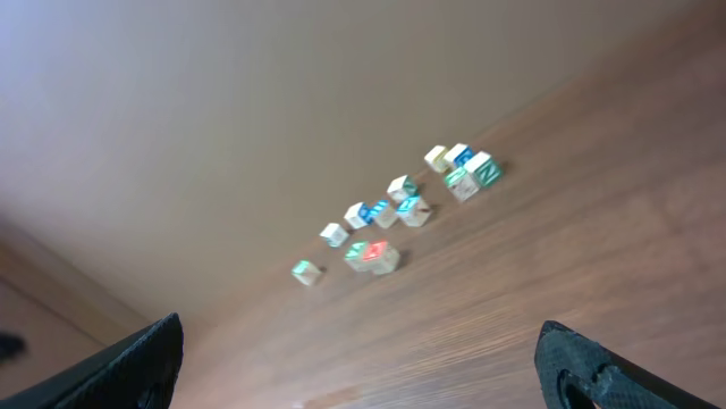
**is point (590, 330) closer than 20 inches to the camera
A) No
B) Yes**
B

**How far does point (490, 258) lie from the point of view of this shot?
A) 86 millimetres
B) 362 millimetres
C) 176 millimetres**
B

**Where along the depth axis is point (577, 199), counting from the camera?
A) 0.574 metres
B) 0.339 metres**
B

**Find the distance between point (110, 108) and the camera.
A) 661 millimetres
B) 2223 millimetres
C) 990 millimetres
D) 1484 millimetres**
A

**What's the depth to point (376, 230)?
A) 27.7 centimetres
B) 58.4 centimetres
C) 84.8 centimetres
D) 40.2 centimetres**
B

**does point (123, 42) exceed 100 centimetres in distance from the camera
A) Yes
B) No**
B

